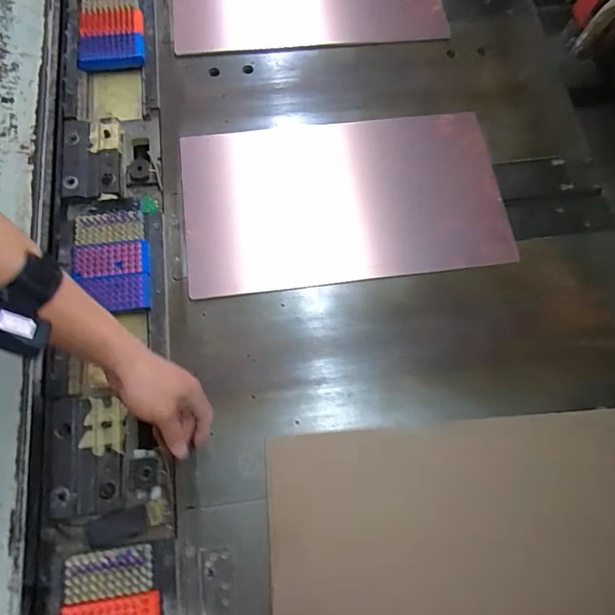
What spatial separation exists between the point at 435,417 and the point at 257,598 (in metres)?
0.328

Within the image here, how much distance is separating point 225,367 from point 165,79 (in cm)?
53.3

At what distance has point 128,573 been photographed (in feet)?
1.641

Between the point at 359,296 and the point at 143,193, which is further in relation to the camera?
the point at 143,193

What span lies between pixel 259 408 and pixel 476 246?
41.6 centimetres

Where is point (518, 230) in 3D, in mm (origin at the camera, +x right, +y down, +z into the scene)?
(341, -125, 659)

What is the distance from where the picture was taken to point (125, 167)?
26.87 inches

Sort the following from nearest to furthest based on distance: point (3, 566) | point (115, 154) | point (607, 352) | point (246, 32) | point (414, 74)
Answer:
point (3, 566), point (607, 352), point (115, 154), point (414, 74), point (246, 32)

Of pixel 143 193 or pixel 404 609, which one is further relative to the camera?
pixel 143 193

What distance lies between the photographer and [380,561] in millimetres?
530

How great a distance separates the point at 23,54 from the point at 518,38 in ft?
2.843

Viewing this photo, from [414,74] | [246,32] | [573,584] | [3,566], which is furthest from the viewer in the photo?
[246,32]

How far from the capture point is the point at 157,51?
2.414ft

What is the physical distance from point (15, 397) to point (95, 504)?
0.172 m

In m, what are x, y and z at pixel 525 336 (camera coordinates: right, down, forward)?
(0.322, 0.043, 0.605)

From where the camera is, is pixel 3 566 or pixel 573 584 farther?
pixel 573 584

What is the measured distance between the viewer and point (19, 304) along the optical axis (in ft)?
1.166

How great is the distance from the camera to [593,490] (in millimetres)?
552

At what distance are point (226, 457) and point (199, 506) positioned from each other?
68mm

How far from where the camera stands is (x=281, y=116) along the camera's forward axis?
28.01 inches

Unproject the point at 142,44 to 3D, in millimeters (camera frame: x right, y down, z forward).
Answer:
(-302, -482, 747)

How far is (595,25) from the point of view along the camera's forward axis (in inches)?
23.00

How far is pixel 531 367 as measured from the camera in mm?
596
